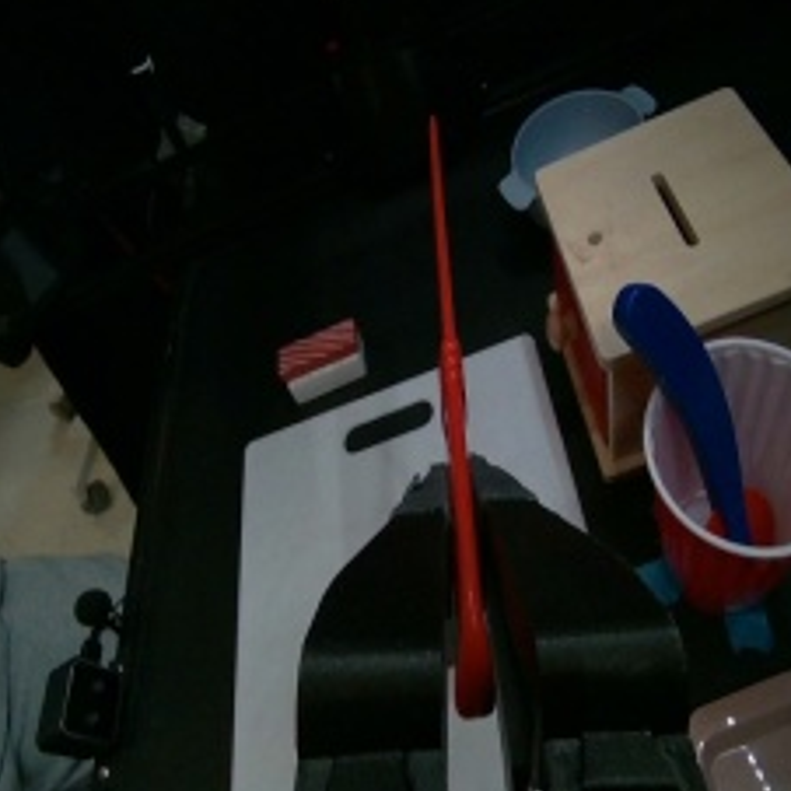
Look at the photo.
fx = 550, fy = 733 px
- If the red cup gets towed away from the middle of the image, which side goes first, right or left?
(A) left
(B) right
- B
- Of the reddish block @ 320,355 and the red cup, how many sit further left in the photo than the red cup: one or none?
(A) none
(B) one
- B
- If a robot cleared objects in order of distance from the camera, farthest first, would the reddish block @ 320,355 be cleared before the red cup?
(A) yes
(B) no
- A
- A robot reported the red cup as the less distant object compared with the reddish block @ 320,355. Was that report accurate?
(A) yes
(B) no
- A
